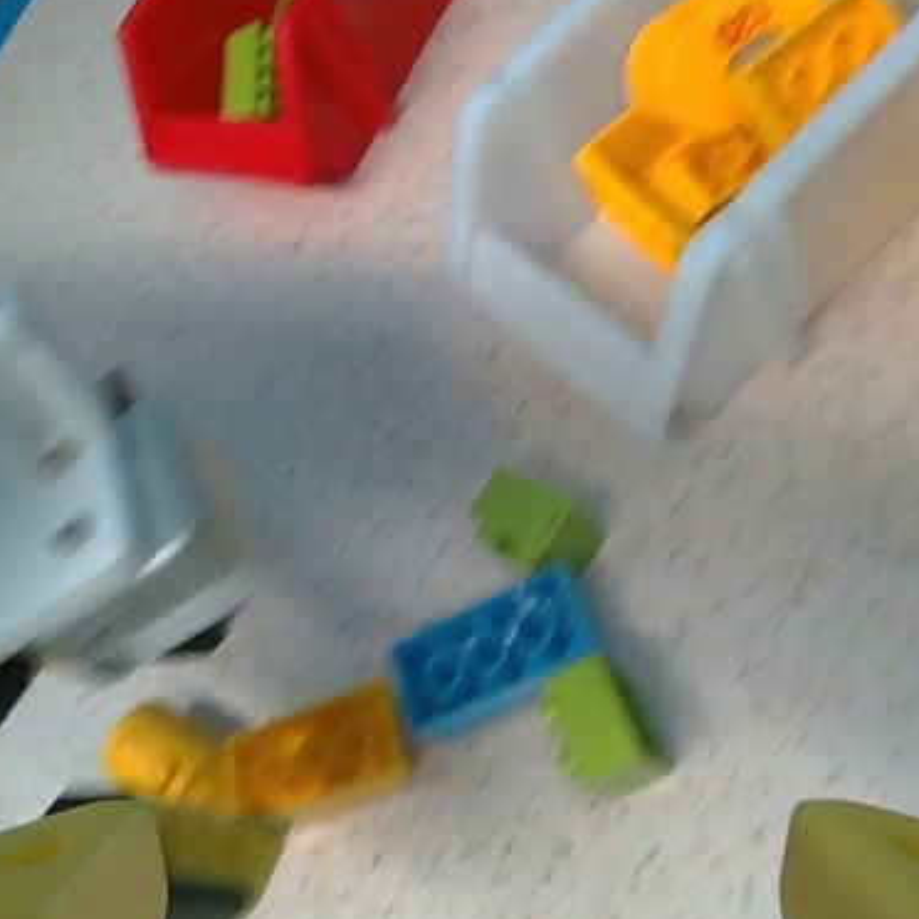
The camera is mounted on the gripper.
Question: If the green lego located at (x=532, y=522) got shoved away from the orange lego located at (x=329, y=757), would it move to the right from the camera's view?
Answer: yes

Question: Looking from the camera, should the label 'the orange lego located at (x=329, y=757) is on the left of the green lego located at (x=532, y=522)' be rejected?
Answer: no

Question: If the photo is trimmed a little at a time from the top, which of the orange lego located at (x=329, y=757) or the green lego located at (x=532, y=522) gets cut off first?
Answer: the green lego

